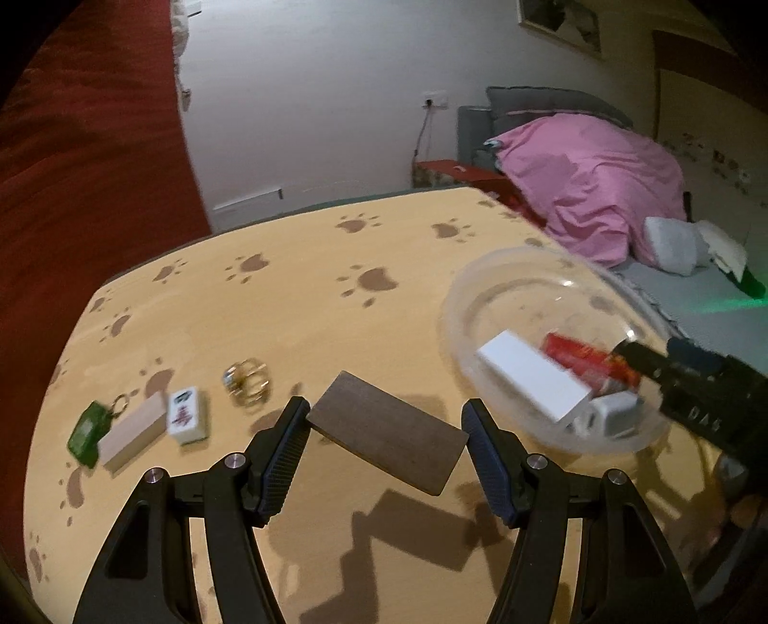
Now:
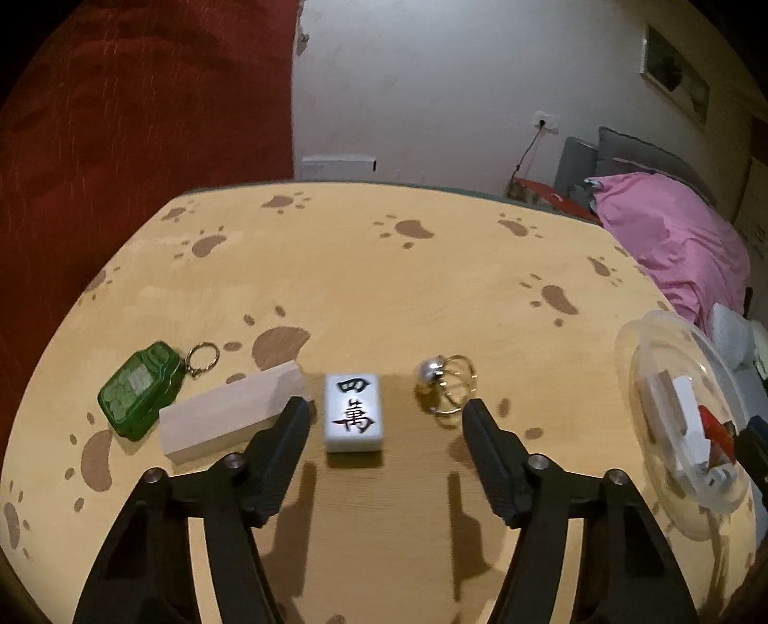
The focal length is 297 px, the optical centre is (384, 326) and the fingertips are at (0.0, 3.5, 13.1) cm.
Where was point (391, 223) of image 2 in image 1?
[238, 264]
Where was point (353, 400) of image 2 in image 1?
[182, 406]
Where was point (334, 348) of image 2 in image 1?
[187, 376]
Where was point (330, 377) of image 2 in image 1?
[172, 396]
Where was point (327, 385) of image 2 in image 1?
[169, 401]
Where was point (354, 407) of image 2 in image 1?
[182, 410]
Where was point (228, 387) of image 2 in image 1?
[127, 416]
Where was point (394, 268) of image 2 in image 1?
[234, 301]
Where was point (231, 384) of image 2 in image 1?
[128, 415]
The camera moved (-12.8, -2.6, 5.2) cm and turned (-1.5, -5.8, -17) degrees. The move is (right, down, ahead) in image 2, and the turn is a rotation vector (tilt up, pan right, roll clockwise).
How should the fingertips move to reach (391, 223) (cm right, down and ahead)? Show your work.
In image 1: (238, 264)
Lens distortion: too large to triangulate
Depth ≈ 30.9 cm
Right of the camera ≈ 0.7 cm
Down from the camera ≈ -11.2 cm
From the fingertips = (right, down, depth) - fingertips = (0.7, -11.2, 30.9) - (0.0, 3.5, 13.1) = (0.7, -14.7, 17.8) cm
Between the fingers? no
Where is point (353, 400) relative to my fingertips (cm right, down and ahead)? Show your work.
In image 1: (182, 406)
Lens distortion: too large to triangulate
Depth ≈ 14.3 cm
Right of the camera = (x - centre x) * depth / focal length = (353 - 384) * 14.3 / 297 = -1.5 cm
Down from the camera = (y - centre y) * depth / focal length = (400 - 326) * 14.3 / 297 = 3.6 cm
From the fingertips = (right, down, depth) - fingertips = (-1.5, 3.6, 14.3) - (0.0, 3.5, 13.1) = (-1.5, 0.1, 1.2) cm
Between the fingers? maybe
